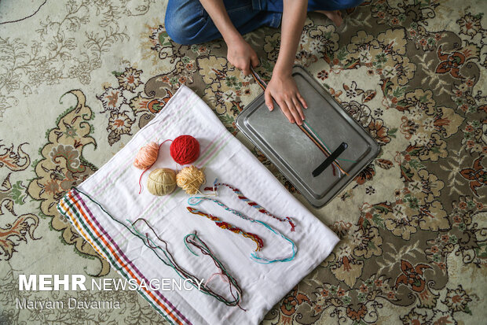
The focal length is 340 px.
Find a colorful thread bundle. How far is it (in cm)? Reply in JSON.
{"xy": [172, 260], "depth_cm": 101.4}
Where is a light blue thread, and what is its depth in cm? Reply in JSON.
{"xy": [251, 220], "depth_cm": 102.6}
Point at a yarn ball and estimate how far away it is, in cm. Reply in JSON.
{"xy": [161, 182], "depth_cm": 99.2}
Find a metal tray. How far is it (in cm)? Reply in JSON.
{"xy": [302, 148], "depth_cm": 104.6}
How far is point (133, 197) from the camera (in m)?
1.045
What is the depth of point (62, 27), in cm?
116.8
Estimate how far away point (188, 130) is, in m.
1.078
